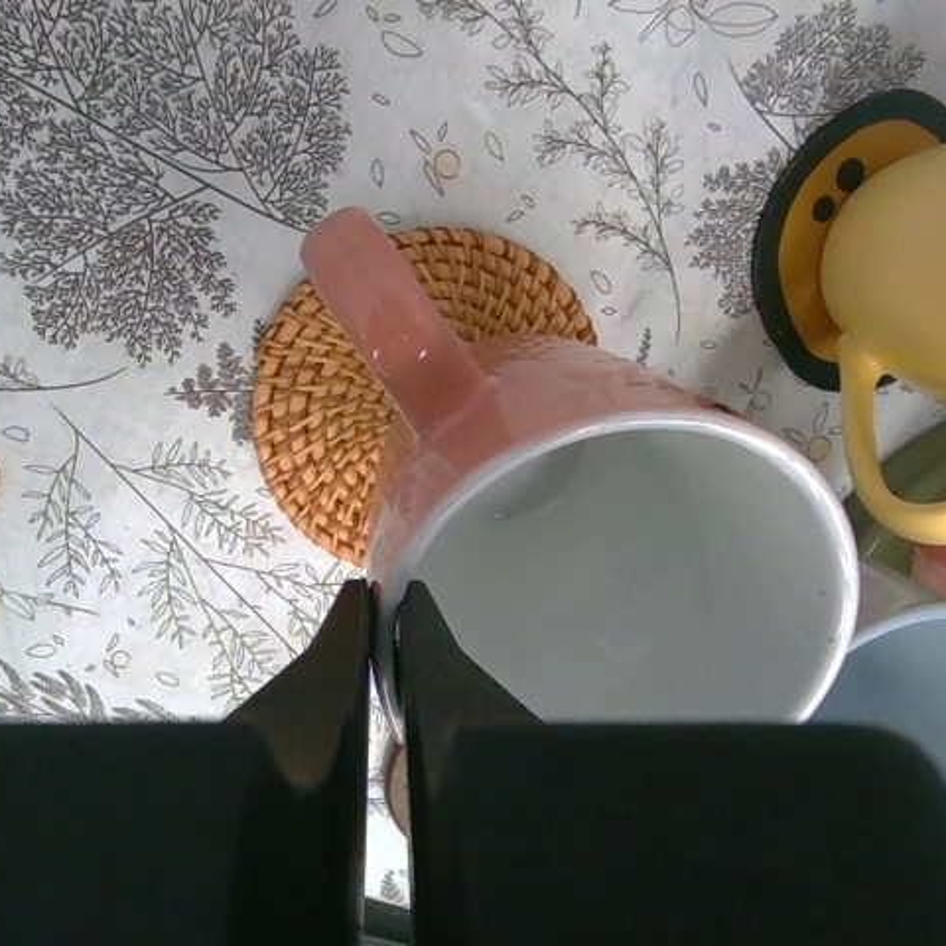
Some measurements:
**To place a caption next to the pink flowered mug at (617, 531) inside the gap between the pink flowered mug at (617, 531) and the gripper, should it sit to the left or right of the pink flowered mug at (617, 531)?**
left

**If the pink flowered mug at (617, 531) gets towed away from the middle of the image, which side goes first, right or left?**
right

